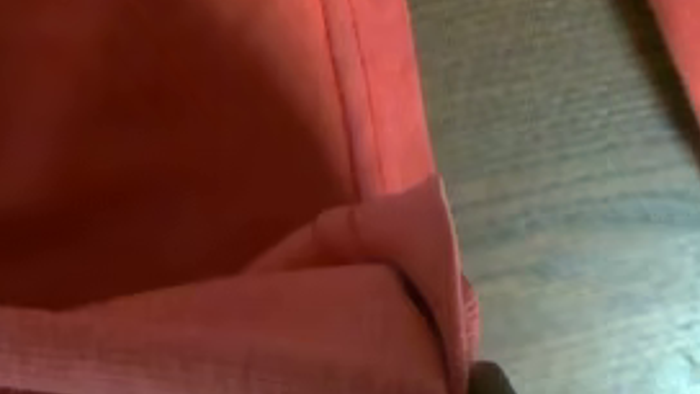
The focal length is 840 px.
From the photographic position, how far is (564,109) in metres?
0.192

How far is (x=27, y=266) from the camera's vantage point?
0.191 m

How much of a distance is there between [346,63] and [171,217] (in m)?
0.051

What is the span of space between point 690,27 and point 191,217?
0.116 m

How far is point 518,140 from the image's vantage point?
19.4 cm

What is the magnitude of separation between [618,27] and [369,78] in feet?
0.197

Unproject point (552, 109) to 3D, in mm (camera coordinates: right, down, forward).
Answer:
(48, -21, 192)

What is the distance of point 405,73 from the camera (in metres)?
0.183

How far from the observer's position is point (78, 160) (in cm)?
18.9

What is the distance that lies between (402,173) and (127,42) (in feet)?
0.217

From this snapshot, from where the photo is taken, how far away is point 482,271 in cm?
20.1

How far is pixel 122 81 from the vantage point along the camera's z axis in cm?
18.6

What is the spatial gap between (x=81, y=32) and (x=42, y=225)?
4.3cm

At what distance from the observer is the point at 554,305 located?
0.203 meters

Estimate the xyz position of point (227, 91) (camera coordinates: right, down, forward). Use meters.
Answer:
(-0.026, -0.023, 0.185)

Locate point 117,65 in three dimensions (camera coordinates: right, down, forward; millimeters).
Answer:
(-50, -29, 185)

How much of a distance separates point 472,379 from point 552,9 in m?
0.121

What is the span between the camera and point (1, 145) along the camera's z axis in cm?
18.8
